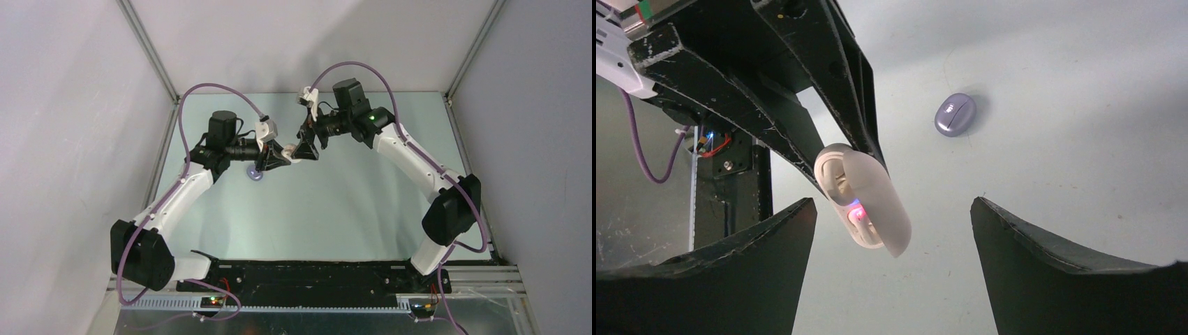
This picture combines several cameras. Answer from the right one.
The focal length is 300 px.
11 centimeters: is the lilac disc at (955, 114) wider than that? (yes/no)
No
